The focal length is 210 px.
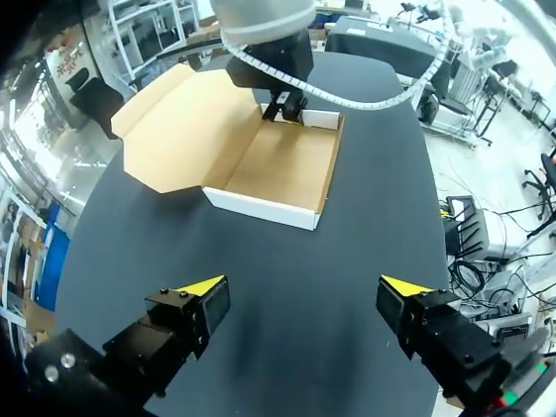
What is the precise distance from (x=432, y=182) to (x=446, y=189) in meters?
1.189

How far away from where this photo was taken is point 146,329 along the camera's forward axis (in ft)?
0.186

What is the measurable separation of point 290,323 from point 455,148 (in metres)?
1.920

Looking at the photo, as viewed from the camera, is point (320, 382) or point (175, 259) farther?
point (175, 259)

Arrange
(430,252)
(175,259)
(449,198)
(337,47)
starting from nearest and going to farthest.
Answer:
1. (430,252)
2. (175,259)
3. (337,47)
4. (449,198)

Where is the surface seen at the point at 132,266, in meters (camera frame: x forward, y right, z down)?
(0.252, -0.225, 0.087)

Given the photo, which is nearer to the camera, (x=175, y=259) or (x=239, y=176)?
(x=175, y=259)

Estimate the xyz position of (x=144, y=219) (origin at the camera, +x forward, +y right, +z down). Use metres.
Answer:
(0.292, -0.221, 0.018)

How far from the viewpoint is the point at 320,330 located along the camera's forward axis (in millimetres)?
191

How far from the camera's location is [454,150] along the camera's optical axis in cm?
123.3

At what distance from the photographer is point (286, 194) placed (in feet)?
0.920

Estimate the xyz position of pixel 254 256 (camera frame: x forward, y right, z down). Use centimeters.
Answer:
(24.4, -2.9, 5.6)

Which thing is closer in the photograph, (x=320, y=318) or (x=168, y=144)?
(x=320, y=318)

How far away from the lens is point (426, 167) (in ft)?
0.917

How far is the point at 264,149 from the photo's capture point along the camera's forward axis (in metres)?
0.331

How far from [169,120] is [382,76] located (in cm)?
56.3

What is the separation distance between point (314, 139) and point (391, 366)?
0.345 meters

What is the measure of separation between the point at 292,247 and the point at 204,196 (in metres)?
0.152

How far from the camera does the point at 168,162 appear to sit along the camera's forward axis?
8.65 inches

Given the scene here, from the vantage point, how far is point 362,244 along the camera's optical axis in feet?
0.766

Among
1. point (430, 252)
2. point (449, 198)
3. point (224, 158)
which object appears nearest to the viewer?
point (430, 252)

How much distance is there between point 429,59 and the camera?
0.702m

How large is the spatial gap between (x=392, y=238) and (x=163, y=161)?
0.294 m
